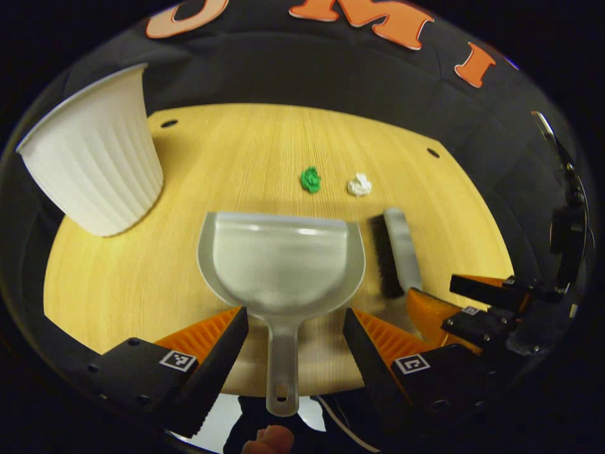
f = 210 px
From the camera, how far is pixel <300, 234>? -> 19.8 cm.
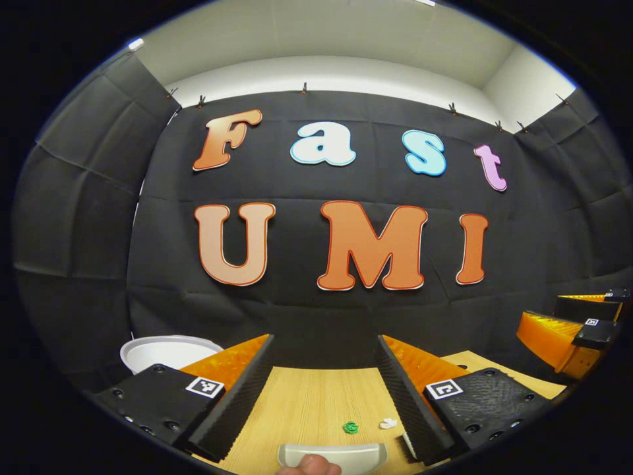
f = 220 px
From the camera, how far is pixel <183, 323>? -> 57.7 cm.
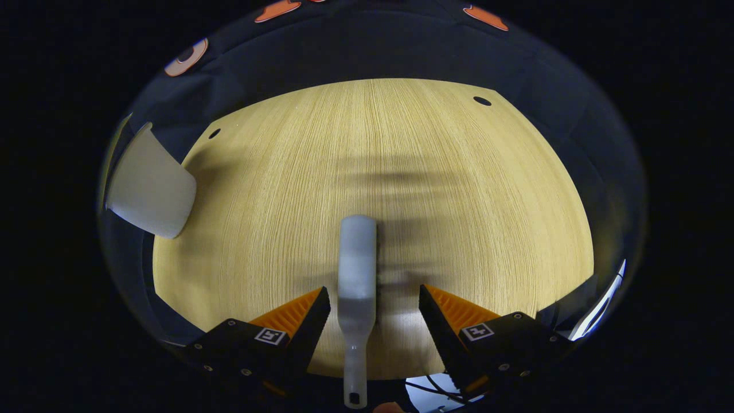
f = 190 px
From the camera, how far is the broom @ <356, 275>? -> 15.5 cm.
